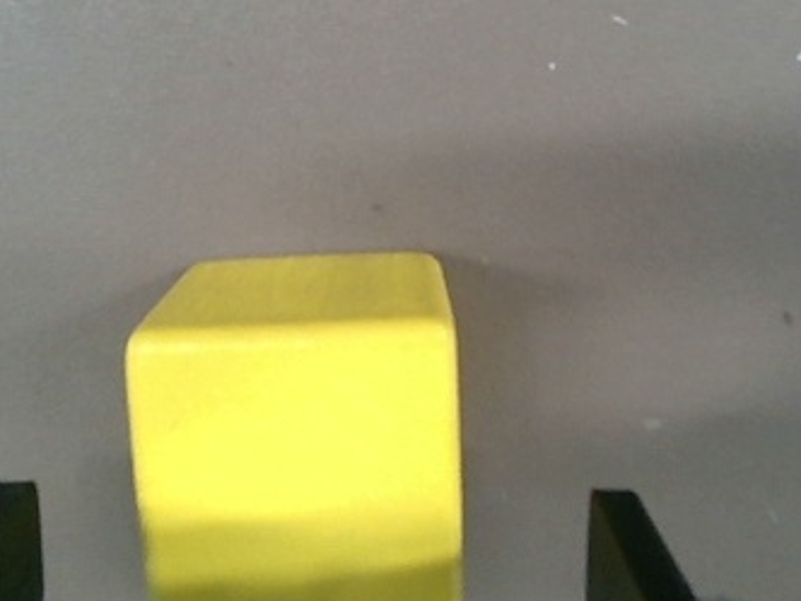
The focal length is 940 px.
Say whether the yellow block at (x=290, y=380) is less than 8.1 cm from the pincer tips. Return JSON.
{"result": true}
